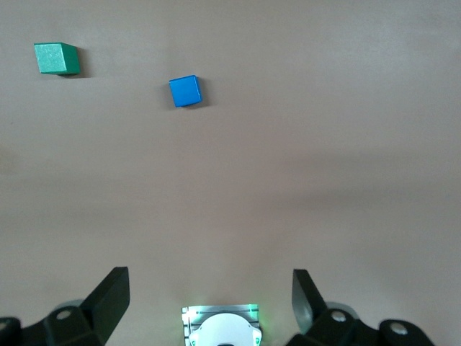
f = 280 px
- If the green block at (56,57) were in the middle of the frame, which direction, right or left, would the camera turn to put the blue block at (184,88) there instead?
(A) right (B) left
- A
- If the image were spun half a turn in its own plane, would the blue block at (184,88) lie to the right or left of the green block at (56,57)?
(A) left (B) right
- A
